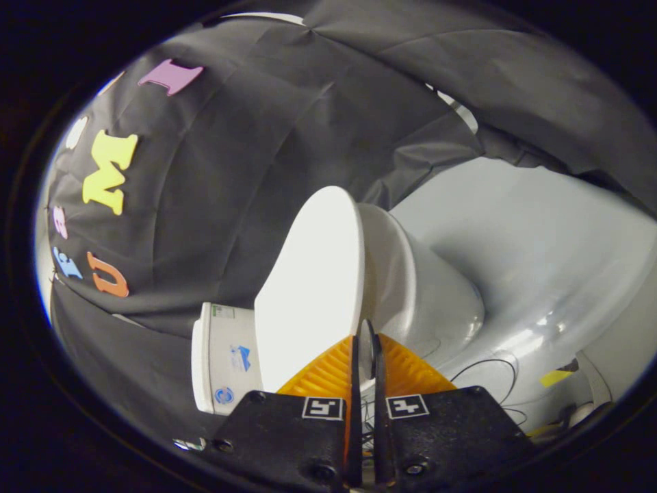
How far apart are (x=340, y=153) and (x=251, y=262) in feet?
2.382

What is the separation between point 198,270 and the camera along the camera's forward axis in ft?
3.294

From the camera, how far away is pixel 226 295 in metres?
1.177

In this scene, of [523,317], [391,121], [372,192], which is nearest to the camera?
[523,317]

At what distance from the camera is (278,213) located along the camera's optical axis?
0.951m

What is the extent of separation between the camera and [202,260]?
974mm

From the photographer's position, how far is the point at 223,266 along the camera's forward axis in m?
1.043

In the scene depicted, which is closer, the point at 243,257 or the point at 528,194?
the point at 528,194

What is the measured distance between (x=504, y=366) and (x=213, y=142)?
1.153m

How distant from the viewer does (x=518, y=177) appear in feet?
1.453

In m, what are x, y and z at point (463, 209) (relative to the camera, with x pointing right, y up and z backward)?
(0.424, 0.138, -0.599)

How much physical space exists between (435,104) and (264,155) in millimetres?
686

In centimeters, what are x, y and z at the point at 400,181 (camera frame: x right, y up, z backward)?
(30.5, 33.3, -89.4)

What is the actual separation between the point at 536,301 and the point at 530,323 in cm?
5.7

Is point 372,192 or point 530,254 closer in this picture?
point 530,254

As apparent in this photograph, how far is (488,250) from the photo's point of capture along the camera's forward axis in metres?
0.462

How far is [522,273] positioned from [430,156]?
2.064ft

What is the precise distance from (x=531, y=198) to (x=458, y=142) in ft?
1.378

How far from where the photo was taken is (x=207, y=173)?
725 mm

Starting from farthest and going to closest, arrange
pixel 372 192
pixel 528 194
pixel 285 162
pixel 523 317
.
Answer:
pixel 372 192, pixel 285 162, pixel 528 194, pixel 523 317

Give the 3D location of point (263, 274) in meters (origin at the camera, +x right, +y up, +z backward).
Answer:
(-0.360, -0.169, -1.158)

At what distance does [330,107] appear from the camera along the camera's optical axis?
64.0 cm
